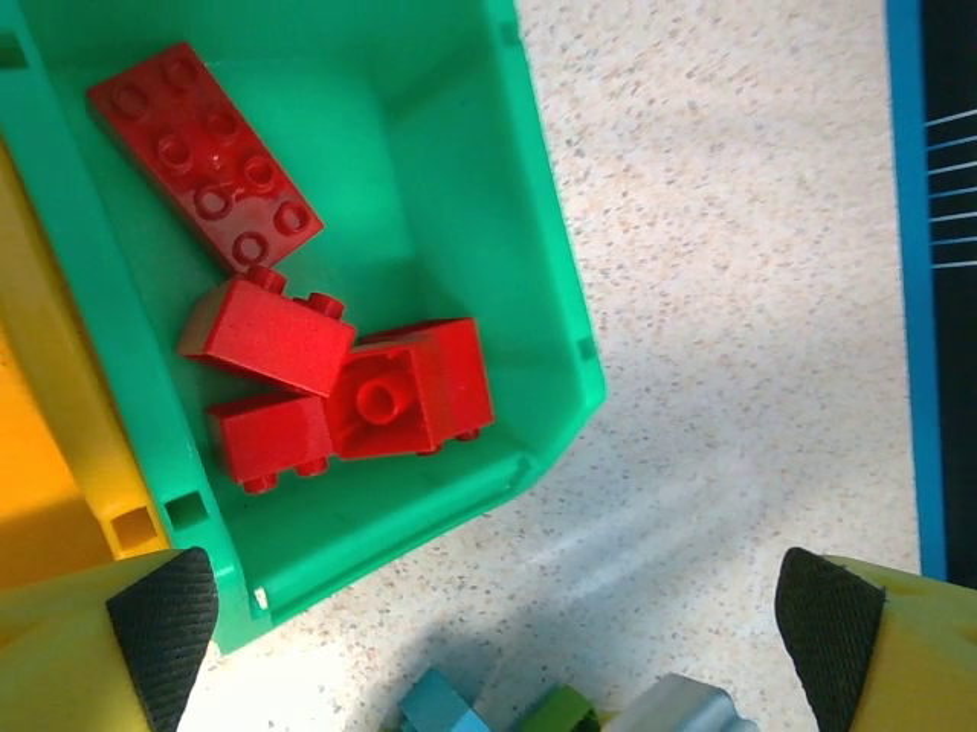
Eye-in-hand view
[request] Test item: indicate whether the green bin seen at <457, 107> is located left or right of the gripper.
[reply] left
[request] Depth estimate for the green bin seen at <457, 107>, please. (in centimetres)
[reply] 17.7
[request] by how far is the green bin seen at <457, 107> above or below the gripper axis in the wrist cam image
(in centimetres)
[reply] up 6.1
